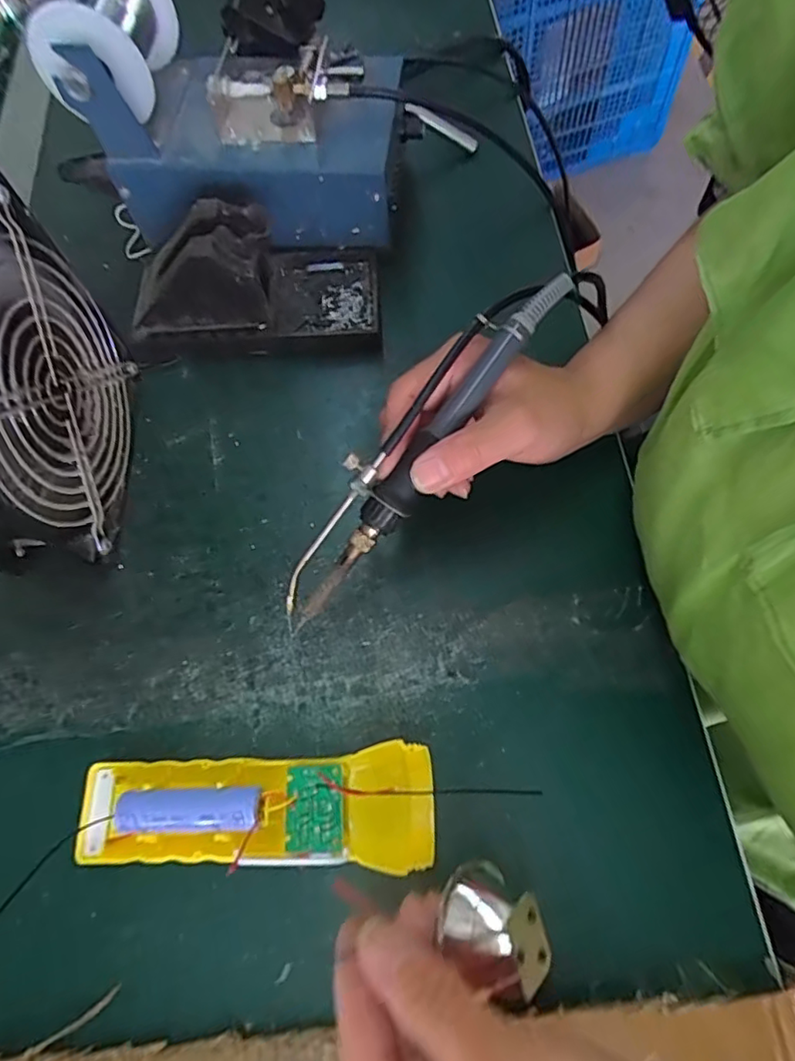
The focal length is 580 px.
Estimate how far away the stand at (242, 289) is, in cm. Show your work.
Edge pixels: (139, 287), (378, 281)
Real size across the line of sight ≈ 15.4 cm
Apparent size = √((378 - 139)² + (287 - 281)²) = 239 px
Depth = focal length × real size / apparent size = 580 × 15.4 / 239 = 37.4 cm
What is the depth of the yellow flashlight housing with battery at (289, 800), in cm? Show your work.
Edge pixels: (80, 809), (434, 807)
Real size across the line of sight ≈ 16.7 cm
Apparent size = √((434 - 80)² + (809 - 807)²) = 354 px
Depth = focal length × real size / apparent size = 580 × 16.7 / 354 = 27.4 cm
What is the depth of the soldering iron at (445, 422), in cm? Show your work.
Edge pixels: (567, 275), (293, 626)
Real size across the line of sight ≈ 21.6 cm
Apparent size = √((567 - 293)² + (626 - 275)²) = 445 px
Depth = focal length × real size / apparent size = 580 × 21.6 / 445 = 28.2 cm
